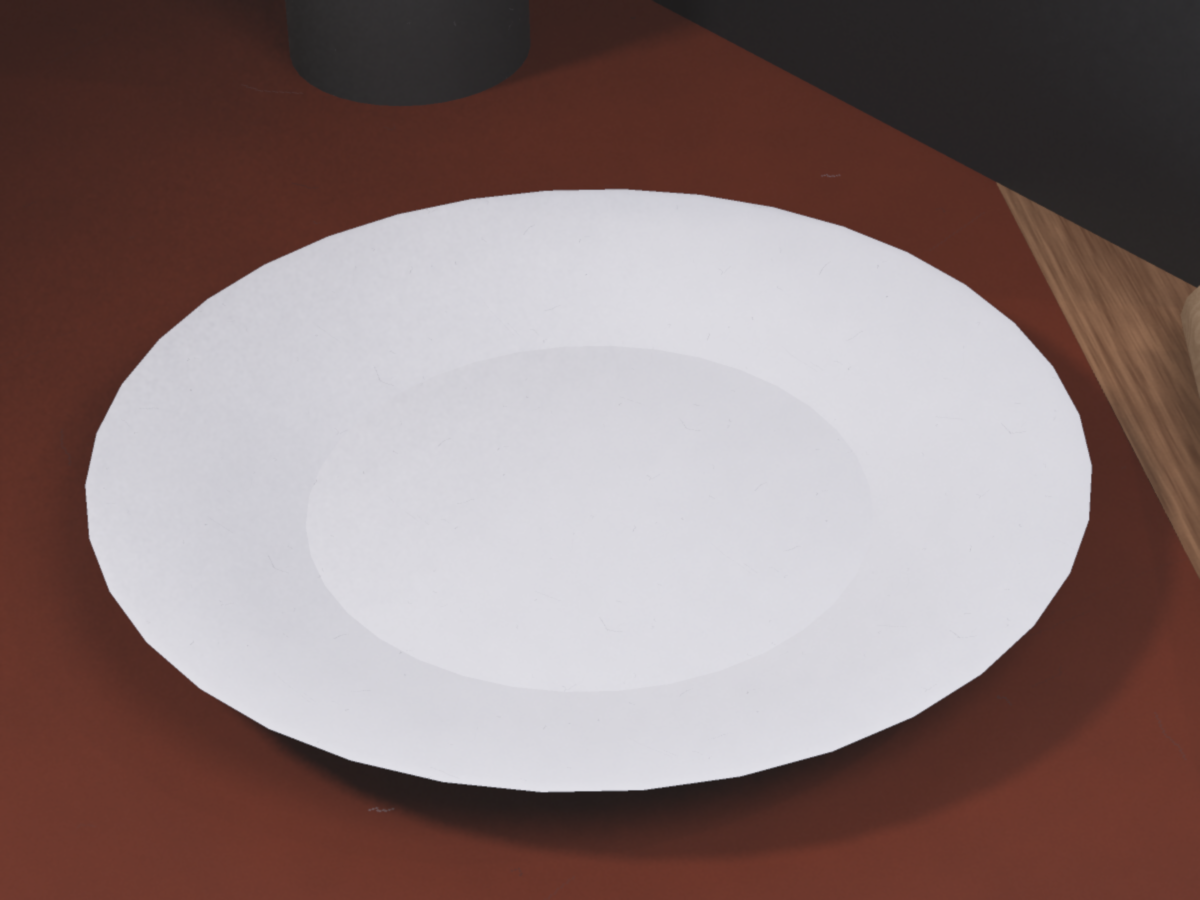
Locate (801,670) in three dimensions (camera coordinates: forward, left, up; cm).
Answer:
(67.0, -4.6, -5.0)

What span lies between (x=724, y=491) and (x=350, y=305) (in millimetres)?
121

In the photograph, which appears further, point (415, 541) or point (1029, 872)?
point (415, 541)

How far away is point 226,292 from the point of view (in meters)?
0.778

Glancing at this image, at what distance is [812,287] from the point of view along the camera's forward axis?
787 millimetres

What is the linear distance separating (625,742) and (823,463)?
0.125 metres

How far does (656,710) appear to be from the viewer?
66.0 cm

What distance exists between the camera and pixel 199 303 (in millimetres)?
812

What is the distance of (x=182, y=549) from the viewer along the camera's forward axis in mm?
700

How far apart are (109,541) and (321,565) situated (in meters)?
0.052

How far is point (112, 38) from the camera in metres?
0.936

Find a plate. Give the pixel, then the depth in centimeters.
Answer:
(588, 490), 73.4 centimeters

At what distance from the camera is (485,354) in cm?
78.2

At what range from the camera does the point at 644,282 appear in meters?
0.797

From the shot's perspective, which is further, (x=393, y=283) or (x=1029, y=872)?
(x=393, y=283)

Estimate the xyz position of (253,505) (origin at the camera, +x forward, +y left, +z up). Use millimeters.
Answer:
(724, 85, -14)

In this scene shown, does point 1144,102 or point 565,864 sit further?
point 1144,102
